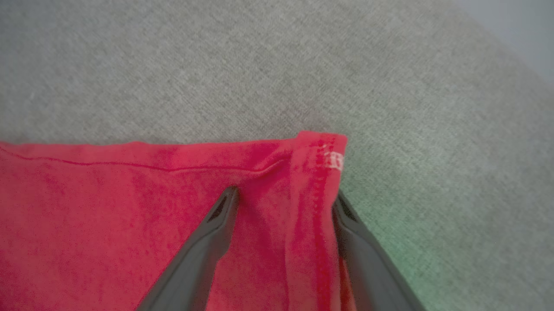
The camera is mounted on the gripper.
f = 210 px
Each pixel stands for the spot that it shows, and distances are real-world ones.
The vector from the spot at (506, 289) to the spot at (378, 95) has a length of 12 centimetres.
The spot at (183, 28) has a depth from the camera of 11 centimetres.
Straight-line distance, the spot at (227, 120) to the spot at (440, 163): 11 centimetres.
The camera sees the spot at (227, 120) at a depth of 11 centimetres.
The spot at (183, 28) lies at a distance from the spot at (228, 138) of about 7 centimetres.
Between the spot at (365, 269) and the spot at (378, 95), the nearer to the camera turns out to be the spot at (365, 269).
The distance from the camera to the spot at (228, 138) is 11 centimetres.
